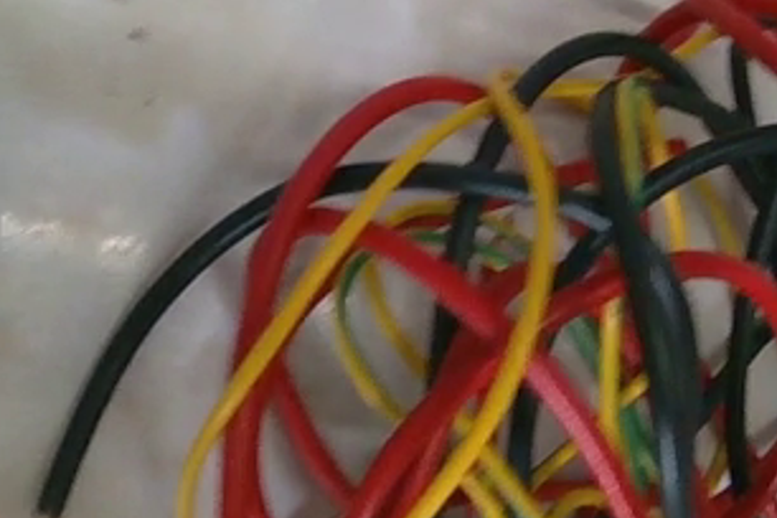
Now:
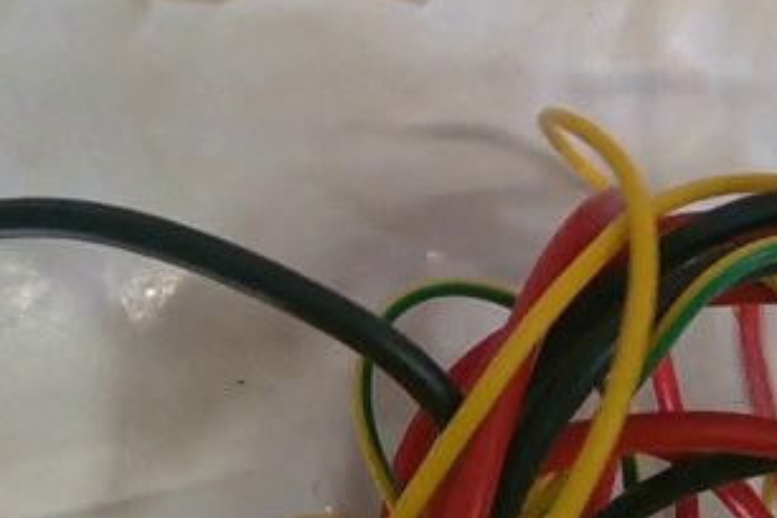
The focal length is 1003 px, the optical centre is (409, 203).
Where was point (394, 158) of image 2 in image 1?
out of view
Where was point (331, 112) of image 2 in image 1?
out of view
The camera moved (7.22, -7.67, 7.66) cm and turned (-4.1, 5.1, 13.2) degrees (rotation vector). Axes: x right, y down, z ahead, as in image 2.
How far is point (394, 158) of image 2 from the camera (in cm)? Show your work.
In image 1: out of view, so can't triangulate
Estimated depth ≈ 11.7 cm
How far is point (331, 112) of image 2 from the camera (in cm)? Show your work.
In image 1: out of view, so can't triangulate
Estimated depth ≈ 11.2 cm
